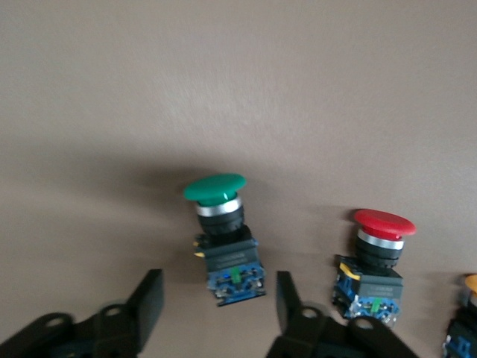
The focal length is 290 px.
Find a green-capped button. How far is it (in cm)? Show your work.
Position in the image: (218, 189)
Endpoints: (185, 196), (244, 184)
Apparent size = sqrt((244 - 185)^2 + (196 - 184)^2) = 60 px
Physical size ≈ 3.7 cm
Depth = focal length * physical size / apparent size = 290 * 3.7 / 60 = 17.9 cm
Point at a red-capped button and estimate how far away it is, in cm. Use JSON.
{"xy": [384, 225], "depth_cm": 18.9}
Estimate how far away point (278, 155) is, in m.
0.199
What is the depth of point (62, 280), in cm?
19.2
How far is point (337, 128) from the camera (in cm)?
20.2
